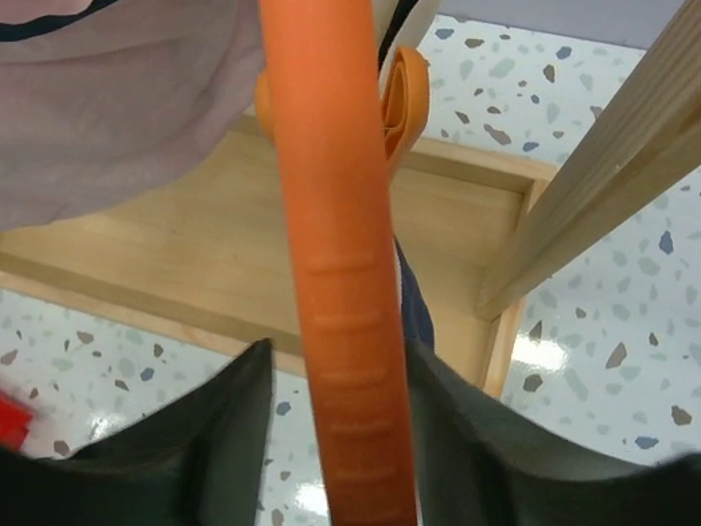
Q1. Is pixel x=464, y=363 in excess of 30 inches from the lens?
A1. No.

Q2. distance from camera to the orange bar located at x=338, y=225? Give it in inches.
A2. 3.2

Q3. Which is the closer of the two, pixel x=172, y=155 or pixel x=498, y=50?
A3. pixel x=172, y=155

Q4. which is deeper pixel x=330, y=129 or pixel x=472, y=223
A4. pixel x=472, y=223

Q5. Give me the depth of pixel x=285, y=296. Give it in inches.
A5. 20.6

